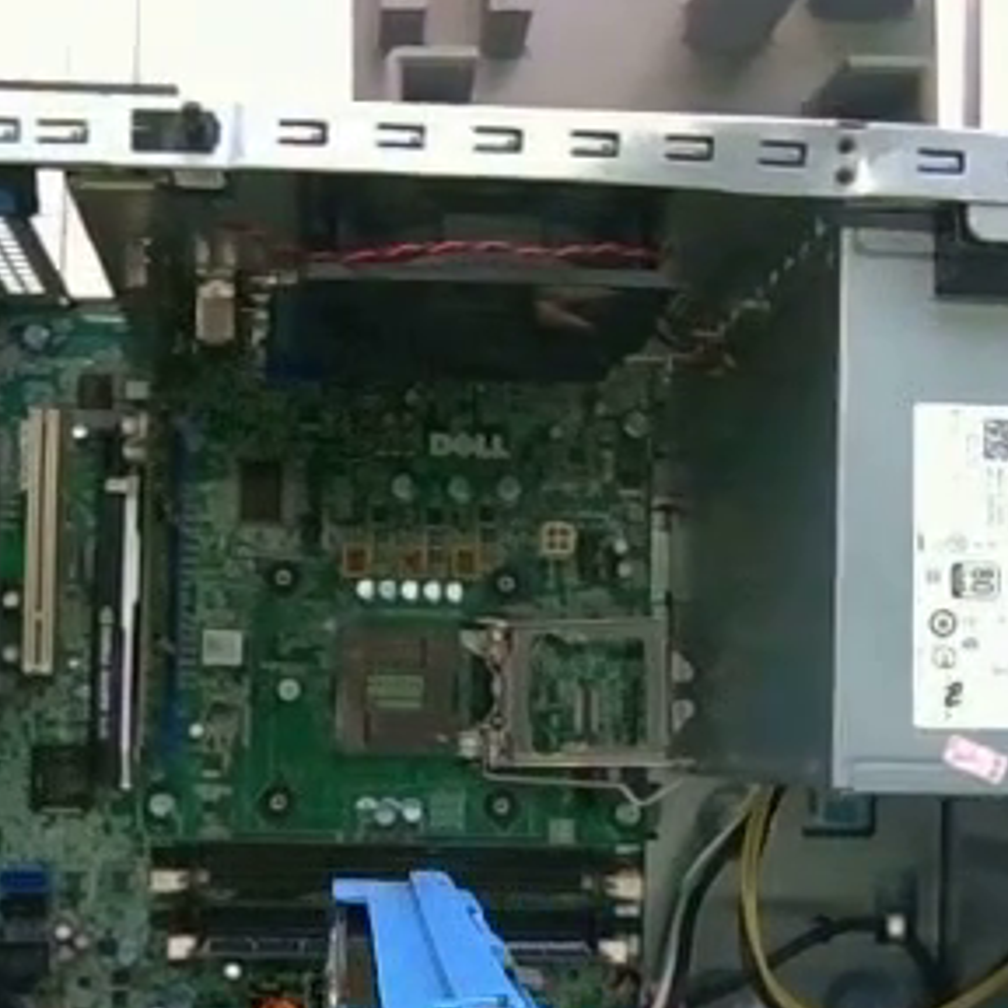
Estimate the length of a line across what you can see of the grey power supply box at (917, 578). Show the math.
Physical size ≈ 13.5 cm
Edge pixels: (917, 232), (917, 792)
Size in the image = 792 − 232 = 560 px
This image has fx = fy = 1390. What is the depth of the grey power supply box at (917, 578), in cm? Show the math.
Depth = focal length × physical size / size in the image = 1390 × 13.5 / 560 = 33.5 cm
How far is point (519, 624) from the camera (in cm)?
46.2
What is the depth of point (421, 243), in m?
0.331
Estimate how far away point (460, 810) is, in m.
0.467
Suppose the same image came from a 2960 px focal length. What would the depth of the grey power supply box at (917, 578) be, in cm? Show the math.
Depth = focal length × physical size / size in the image = 2960 × 13.5 / 560 = 71.4 cm
